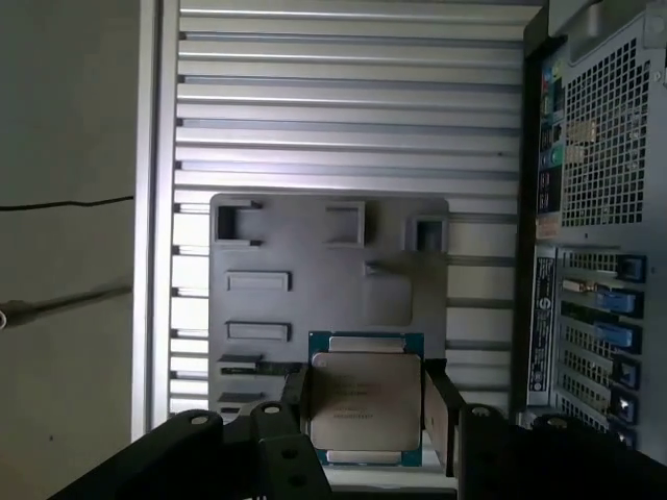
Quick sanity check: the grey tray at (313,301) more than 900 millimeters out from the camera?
no
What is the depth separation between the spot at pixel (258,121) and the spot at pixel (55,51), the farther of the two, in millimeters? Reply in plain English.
The front-to-back separation from the spot at pixel (258,121) back to the spot at pixel (55,51) is 813 millimeters.
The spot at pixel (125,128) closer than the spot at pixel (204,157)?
no
